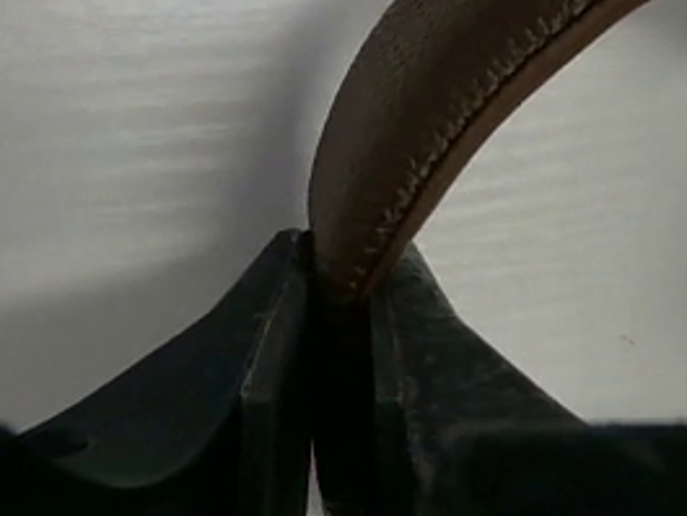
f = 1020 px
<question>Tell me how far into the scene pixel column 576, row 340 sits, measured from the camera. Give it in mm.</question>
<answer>approximately 178 millimetres</answer>
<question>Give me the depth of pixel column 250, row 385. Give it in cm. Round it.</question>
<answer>approximately 9 centimetres</answer>
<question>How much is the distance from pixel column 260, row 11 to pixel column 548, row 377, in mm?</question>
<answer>approximately 80 millimetres</answer>
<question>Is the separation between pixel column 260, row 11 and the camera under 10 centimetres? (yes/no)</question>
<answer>no</answer>
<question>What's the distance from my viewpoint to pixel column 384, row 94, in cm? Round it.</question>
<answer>approximately 12 centimetres</answer>
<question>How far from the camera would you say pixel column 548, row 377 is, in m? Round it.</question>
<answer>approximately 0.18 metres</answer>
